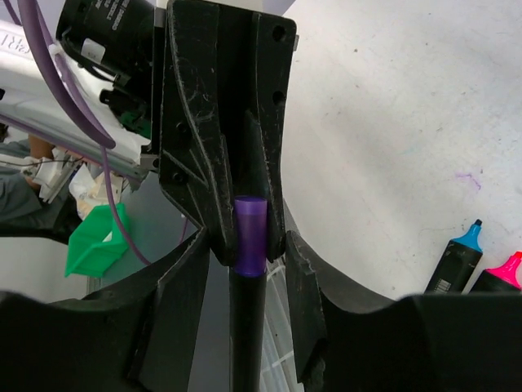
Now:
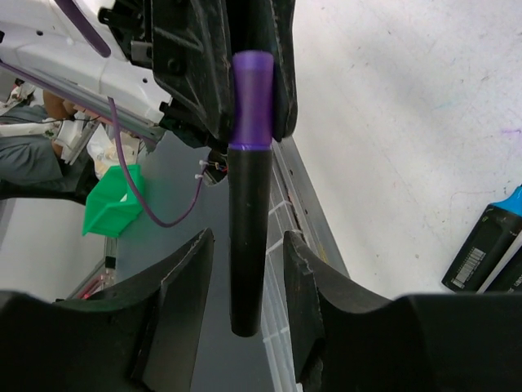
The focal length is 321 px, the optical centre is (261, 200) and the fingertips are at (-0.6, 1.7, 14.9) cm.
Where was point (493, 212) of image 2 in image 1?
[454, 247]
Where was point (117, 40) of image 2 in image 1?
[116, 115]
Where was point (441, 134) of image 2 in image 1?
[407, 177]
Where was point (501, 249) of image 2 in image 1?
[463, 280]
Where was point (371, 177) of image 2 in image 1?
[348, 216]
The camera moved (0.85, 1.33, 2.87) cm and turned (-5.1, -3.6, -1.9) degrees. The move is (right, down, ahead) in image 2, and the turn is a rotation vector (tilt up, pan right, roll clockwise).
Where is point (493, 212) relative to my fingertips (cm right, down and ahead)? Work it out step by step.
Same point in image 1: (454, 247)
Lens distortion: small
Without the rotation = (454, 247) rotated by (5.1, 3.6, 1.9) degrees = (479, 226)
Shift in x = 479 - 493 = -14 px
Pixels from centre = 479 - 261 = 218 px
Depth = (focal length * move right - pixels from centre * move ahead) / shift = (321 * 0.85 - 218 * 2.87) / (-14) = (272.85 - 625.66) / (-14) = -352.81 / (-14) = 25.2 cm
Right of the camera ~ 18.5 cm
Down from the camera ~ 1.0 cm
From the fingertips = (right, down, depth) - fingertips = (18.5, 1.0, 25.2) - (-0.6, 1.7, 14.9) = (19.1, -0.7, 10.3) cm
Between the fingers? no
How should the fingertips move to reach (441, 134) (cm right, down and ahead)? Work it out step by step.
Same point in image 1: (407, 177)
Lens distortion: small
Without the rotation = (407, 177) rotated by (5.1, 3.6, 1.9) degrees = (435, 152)
Shift in y = 152 - 134 = 18 px
Pixels from centre = 152 - 200 = -48 px
Depth = (focal length * move down - pixels from centre * move ahead) / shift = (321 * 1.33 - (-48) * 2.87) / 18 = (426.93 - (-137.76)) / 18 = 564.69 / 18 = 31.4 cm
Right of the camera ~ 17.9 cm
Down from the camera ~ -6.6 cm
From the fingertips = (right, down, depth) - fingertips = (17.9, -6.6, 31.4) - (-0.6, 1.7, 14.9) = (18.5, -8.3, 16.5) cm
Between the fingers? no
